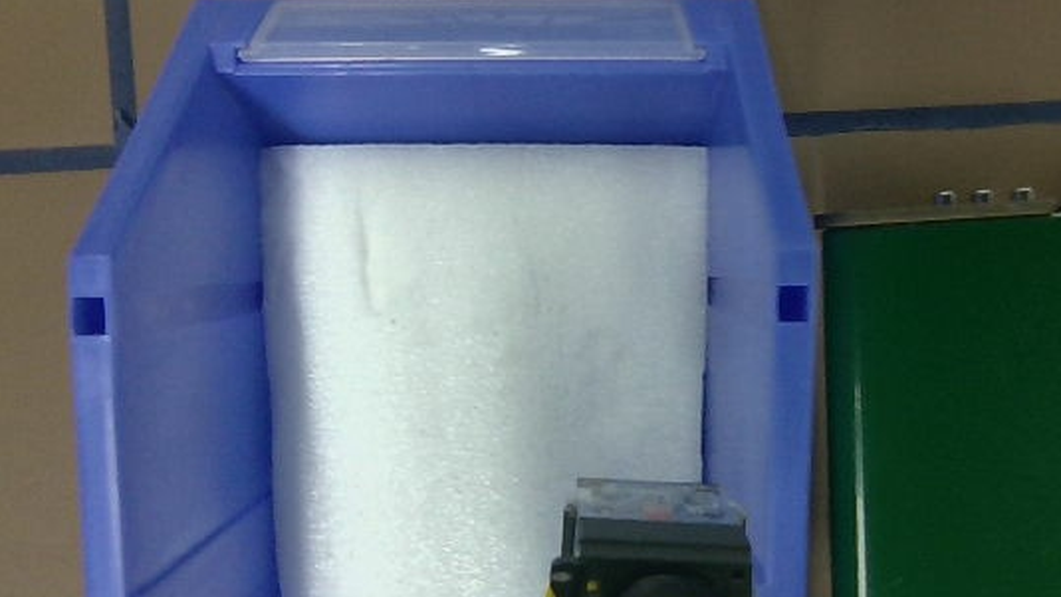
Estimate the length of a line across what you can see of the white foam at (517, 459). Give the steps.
Actual span ≈ 16.5 cm
Opposite edges: (274, 459), (699, 459)
Span in pixels = 699 - 274 = 425 px
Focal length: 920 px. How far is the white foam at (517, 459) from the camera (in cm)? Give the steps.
Distance from the camera = focal length * actual span / span in pixels = 920 * 16.5 / 425 = 35.7 cm
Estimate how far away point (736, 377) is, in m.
0.302
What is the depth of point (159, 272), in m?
0.275
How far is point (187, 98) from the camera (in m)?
0.295
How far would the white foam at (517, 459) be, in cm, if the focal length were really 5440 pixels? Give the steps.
Distance from the camera = focal length * actual span / span in pixels = 5440 * 16.5 / 425 = 211.2 cm
